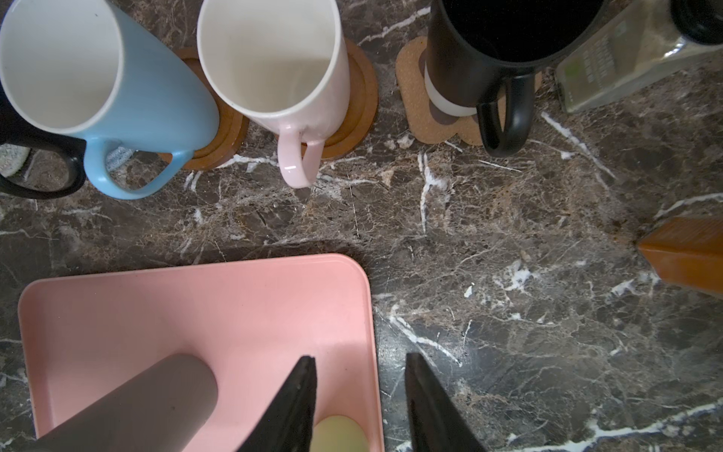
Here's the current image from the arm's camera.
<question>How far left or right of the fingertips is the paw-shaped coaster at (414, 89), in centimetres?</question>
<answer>Something like 5.2 centimetres to the right.</answer>
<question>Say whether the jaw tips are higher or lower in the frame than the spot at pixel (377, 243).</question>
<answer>In the frame, the jaw tips appear lower than the spot at pixel (377, 243).</answer>
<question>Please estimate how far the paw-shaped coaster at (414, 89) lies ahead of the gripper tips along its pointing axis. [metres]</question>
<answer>Roughly 0.198 metres ahead of the tips.</answer>
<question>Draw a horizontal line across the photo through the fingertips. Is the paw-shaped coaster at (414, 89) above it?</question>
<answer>Yes.</answer>
